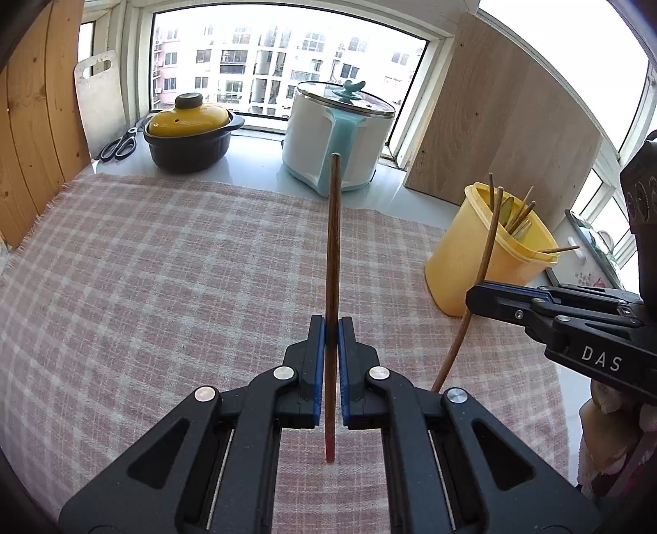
distance camera the checked cloth at (164, 267)
(Unit: metres) 0.241 metres
In this picture, how far from the camera is the surface at (343, 241), in metres? 0.334 metres
Is the distance from the camera to the surface at (381, 224) smaller than the distance from the camera to the surface at (449, 270)? Nope
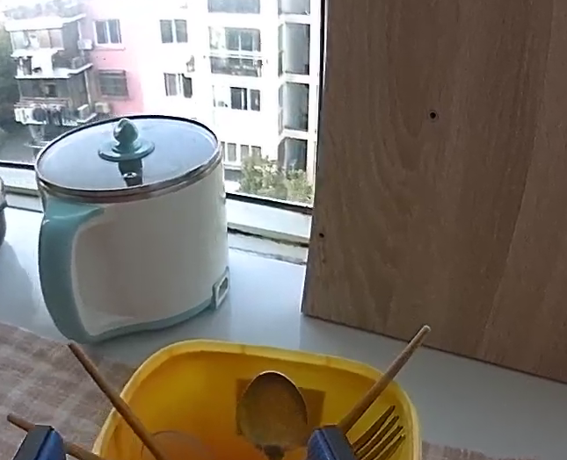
distance camera the fork at (378, 438)
(Unit: metres) 0.260 metres
In this picture, how far from the camera is the surface at (286, 358), in metres? 0.273 metres
Is the distance from the camera to the surface at (324, 234) smaller than the distance from the camera to the spoon at (272, 412)? Nope
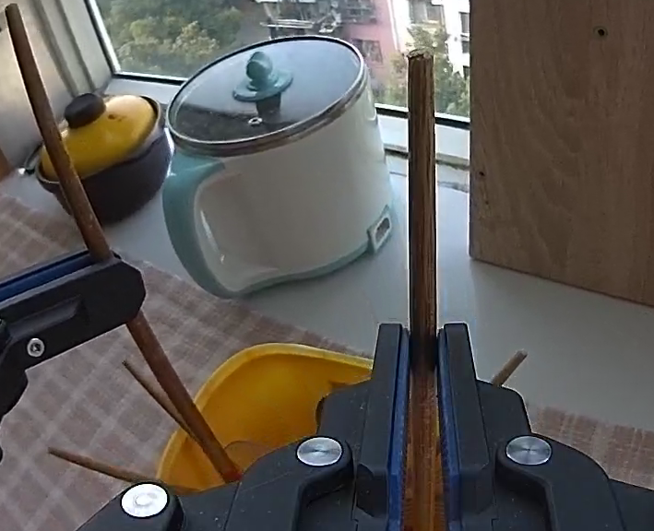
distance camera the holder at (259, 393)
(Unit: metres) 0.284 metres
In this picture, how far from the camera is the surface at (257, 305), in metres? 0.481 metres
Is the distance from the camera to the surface at (21, 243) smaller than the distance from the camera to the surface at (258, 208)? Nope
